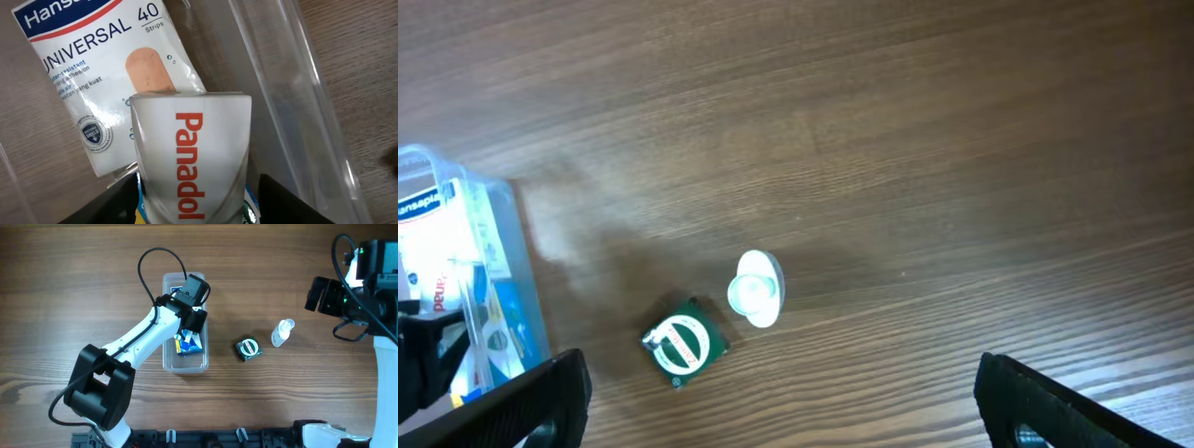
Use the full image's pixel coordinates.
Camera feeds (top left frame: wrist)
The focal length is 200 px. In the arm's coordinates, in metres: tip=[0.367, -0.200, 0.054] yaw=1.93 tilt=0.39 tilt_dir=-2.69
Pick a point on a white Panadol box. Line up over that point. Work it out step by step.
White Panadol box: pixel (189, 162)
Spot straight below the gripper: (197, 183)
Gap right in the image ≈ -0.003 m
Gap up in the image ≈ 0.015 m
Image right, in the arm's axes = (cos(yaw), sin(yaw)) = (cos(1.93), sin(1.93)) = (-0.352, 0.936)
Image up, in the arm's axes = (-sin(yaw), cos(yaw)) = (-0.936, -0.352)
Move = gap right × image right + gap up × image up = -0.003 × (-0.352, 0.936) + 0.015 × (-0.936, -0.352) = (-0.013, -0.008) m
New position = tip + move = (0.367, -0.200) + (-0.013, -0.008) = (0.354, -0.208) m
Length of the move = √((-0.013)² + (-0.008)²) = 0.015 m
Lined up to begin with (within 0.02 m)? 0.015 < 0.02, so yes
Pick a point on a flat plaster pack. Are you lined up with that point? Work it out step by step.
Flat plaster pack: pixel (94, 80)
Spot straight below the gripper: (197, 183)
Gap right in the image ≈ -0.054 m
Gap up in the image ≈ 0.049 m
Image right, in the arm's axes = (cos(yaw), sin(yaw)) = (cos(1.93), sin(1.93)) = (-0.352, 0.936)
Image up, in the arm's axes = (-sin(yaw), cos(yaw)) = (-0.936, -0.352)
Move = gap right × image right + gap up × image up = -0.054 × (-0.352, 0.936) + 0.049 × (-0.936, -0.352) = (-0.027, -0.068) m
New position = tip + move = (0.367, -0.200) + (-0.027, -0.068) = (0.340, -0.268) m
Length of the move = √((-0.027)² + (-0.068)²) = 0.073 m
Lined up (within 0.02 m)? 0.073 ≥ 0.02, so no
